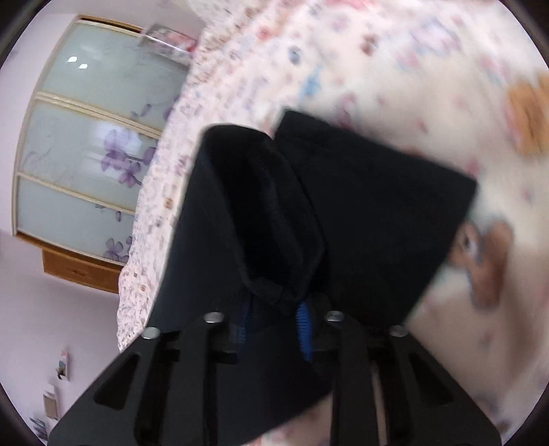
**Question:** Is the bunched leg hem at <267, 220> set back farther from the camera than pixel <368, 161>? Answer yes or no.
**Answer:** Yes

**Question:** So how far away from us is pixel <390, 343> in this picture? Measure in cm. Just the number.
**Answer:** 6.1

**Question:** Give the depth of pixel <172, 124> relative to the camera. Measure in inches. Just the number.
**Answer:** 30.1

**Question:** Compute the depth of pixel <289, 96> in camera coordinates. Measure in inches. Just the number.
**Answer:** 5.7

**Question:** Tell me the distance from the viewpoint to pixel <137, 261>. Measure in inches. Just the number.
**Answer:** 33.1

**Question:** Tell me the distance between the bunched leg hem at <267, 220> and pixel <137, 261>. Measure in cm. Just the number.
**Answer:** 97.7

